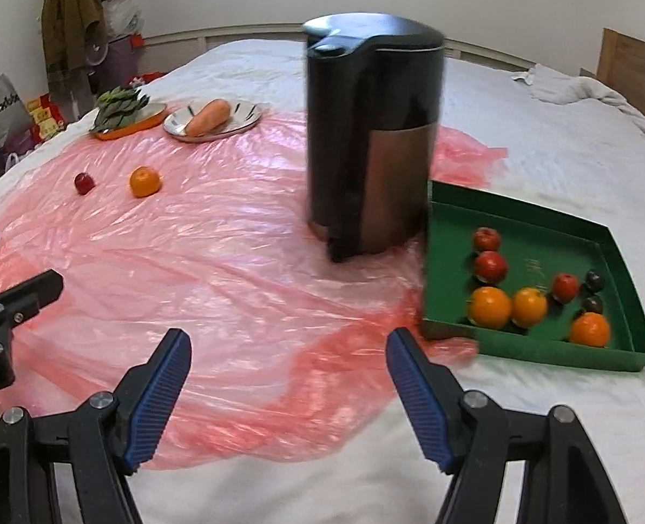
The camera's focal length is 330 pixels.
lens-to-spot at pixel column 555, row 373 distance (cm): 23
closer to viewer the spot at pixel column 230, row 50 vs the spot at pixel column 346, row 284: spot at pixel column 346, row 284
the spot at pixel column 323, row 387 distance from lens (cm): 21
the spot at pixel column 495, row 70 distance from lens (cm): 112
